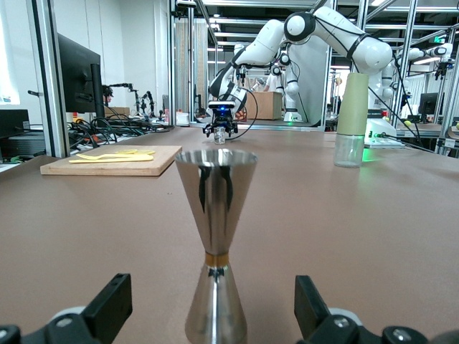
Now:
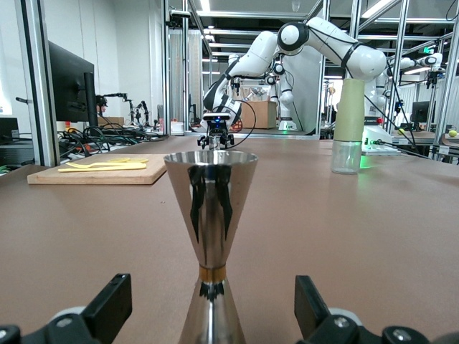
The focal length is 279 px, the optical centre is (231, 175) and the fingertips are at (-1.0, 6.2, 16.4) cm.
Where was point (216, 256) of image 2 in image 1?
[220, 244]
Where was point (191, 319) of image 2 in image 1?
[197, 300]
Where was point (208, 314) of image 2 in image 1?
[212, 296]
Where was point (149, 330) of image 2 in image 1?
[159, 309]
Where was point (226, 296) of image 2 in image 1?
[228, 280]
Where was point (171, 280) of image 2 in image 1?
[178, 266]
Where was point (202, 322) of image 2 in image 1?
[207, 302]
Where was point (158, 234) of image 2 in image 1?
[166, 224]
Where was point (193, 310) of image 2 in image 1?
[199, 292]
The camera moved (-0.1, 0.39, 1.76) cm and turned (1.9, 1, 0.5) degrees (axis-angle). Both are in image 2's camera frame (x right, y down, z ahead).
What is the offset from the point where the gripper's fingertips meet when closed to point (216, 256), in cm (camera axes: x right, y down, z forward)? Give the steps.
Same point in image 1: (220, 244)
Lens distortion: small
Corrected for the turn = (220, 244) rotated by (-1.9, -1, -0.5) degrees = (216, 254)
Parallax in y = 254 - 256 = -2 px, too small to triangulate
Depth ~ 14.0 cm
Right of the camera = (x - centre x) * depth / focal length = (216 - 231) * 14.0 / 279 = -0.8 cm
Down from the camera = (y - centre y) * depth / focal length = (256 - 175) * 14.0 / 279 = 4.1 cm
From the fingertips = (right, down, depth) - fingertips = (-0.8, 4.1, 14.0) - (-1.0, 6.2, 16.4) = (0.2, -2.1, -2.4) cm
Between the fingers? no
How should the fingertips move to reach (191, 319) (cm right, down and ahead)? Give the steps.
Same point in image 1: (197, 300)
Lens distortion: small
Corrected for the turn = (197, 300) rotated by (-1.9, -1, -0.5) degrees = (193, 312)
Parallax in y = 312 - 319 = -7 px, too small to triangulate
Depth ~ 15.4 cm
Right of the camera ~ -2.3 cm
Down from the camera ~ 8.1 cm
From the fingertips = (right, down, depth) - fingertips = (-2.3, 8.1, 15.4) - (-1.0, 6.2, 16.4) = (-1.3, 1.9, -1.0) cm
Between the fingers? maybe
